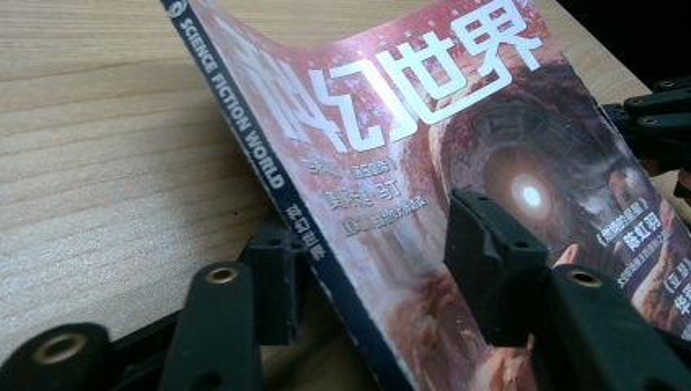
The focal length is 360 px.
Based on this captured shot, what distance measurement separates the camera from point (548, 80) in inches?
6.82

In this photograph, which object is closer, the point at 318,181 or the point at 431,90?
the point at 318,181

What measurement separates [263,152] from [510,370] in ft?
0.292

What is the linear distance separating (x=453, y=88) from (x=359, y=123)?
61 millimetres

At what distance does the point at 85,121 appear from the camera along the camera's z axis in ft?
0.340

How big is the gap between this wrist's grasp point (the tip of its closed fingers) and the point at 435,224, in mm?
22

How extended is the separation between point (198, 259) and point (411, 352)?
0.201 ft

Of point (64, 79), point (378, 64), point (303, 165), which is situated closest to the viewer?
point (303, 165)

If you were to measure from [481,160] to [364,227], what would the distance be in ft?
0.268

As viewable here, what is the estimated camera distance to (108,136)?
0.104m

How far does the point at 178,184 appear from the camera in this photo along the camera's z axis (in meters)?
0.106

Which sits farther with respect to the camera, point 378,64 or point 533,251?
point 378,64

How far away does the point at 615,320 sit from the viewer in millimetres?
55

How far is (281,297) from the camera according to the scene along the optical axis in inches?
2.72

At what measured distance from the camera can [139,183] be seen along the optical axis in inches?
3.98

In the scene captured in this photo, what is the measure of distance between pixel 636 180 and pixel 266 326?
19.4 centimetres

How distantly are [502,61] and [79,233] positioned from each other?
0.182 m

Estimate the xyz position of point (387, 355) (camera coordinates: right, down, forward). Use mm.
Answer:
(8, 32, 70)

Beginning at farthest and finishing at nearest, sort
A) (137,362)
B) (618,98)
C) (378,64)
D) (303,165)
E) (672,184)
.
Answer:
1. (618,98)
2. (672,184)
3. (378,64)
4. (303,165)
5. (137,362)

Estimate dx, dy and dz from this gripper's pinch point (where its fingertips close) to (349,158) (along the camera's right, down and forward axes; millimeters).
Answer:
(-8, -19, -2)

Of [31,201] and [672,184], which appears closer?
[31,201]

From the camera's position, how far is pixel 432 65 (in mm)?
162

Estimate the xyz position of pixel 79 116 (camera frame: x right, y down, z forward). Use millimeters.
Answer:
(-79, -24, 103)

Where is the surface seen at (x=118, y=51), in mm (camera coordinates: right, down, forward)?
(-79, -50, 121)

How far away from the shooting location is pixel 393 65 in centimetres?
15.4

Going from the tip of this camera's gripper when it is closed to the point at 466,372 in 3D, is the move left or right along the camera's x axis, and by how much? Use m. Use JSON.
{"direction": "right", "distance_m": 0.022}

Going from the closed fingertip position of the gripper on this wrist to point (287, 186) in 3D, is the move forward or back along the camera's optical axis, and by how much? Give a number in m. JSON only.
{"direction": "back", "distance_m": 0.038}
